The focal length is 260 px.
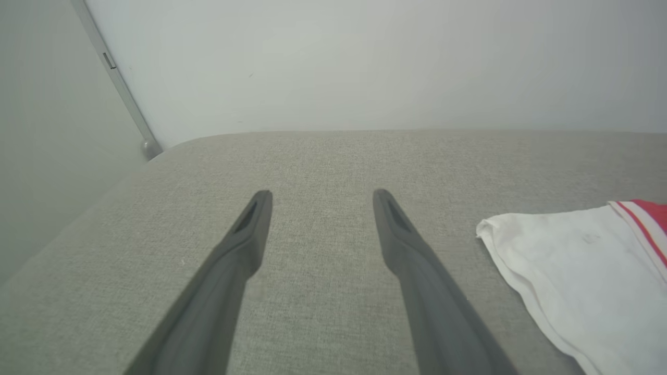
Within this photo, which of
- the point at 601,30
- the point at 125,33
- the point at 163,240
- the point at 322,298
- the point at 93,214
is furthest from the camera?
the point at 125,33

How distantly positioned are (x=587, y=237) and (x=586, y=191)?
0.064 meters

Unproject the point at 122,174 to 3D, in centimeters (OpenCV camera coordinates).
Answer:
(-53.4, -0.8, 63.9)

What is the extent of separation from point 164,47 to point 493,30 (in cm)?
68.0

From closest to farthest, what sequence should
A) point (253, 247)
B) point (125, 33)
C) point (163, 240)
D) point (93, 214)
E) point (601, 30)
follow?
point (253, 247) < point (163, 240) < point (93, 214) < point (601, 30) < point (125, 33)

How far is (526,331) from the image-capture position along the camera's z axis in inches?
5.42

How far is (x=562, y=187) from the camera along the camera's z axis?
226 millimetres

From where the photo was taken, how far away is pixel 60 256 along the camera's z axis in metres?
0.233

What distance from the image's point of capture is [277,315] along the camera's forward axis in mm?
163

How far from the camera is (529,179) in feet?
0.790

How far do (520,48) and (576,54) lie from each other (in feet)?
0.340

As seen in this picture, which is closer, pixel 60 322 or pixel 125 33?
pixel 60 322

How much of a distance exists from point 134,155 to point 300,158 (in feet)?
1.980

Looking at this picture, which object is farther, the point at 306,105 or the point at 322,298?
the point at 306,105

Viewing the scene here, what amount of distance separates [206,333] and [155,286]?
0.580 feet

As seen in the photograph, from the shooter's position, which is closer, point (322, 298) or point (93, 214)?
point (322, 298)

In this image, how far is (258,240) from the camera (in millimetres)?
83

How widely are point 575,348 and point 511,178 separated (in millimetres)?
157

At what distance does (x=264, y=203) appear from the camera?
0.093 m

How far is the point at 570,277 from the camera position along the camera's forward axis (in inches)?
6.21

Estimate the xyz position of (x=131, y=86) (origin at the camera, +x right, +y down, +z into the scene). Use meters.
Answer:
(-0.511, -0.235, 0.638)

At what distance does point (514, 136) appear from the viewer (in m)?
0.324

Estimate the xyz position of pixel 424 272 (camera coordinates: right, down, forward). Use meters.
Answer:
(0.025, 0.025, 0.067)
